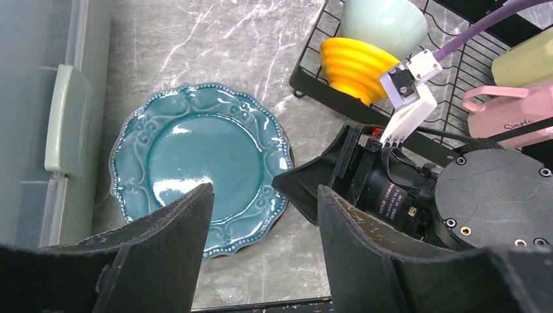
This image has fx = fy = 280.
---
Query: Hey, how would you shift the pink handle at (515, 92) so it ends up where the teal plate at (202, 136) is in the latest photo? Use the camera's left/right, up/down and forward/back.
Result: left: 16.3 inches, then down: 2.4 inches, then back: 1.3 inches
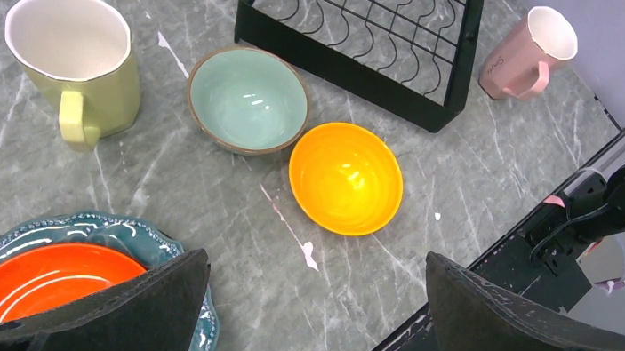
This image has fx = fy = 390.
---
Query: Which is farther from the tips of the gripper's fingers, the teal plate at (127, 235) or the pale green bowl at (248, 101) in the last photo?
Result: the pale green bowl
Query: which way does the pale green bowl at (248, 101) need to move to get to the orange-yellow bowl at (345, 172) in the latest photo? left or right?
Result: right
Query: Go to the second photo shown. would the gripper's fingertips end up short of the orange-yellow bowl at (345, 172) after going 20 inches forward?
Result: no
